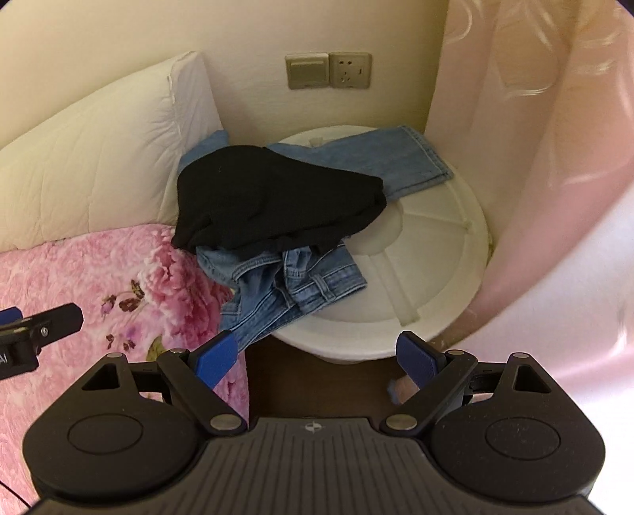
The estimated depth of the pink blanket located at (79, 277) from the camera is 50.4 cm.
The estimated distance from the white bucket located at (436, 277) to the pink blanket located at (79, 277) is 71.2 cm.
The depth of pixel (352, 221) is 43.5 cm.
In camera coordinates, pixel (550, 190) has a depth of 23.8 cm.
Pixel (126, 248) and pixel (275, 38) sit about 50.9 cm from each other.
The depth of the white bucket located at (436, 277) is 44.3 cm.
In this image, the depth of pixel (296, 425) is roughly 5.7 cm.
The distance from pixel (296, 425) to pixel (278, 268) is 35.3 cm.
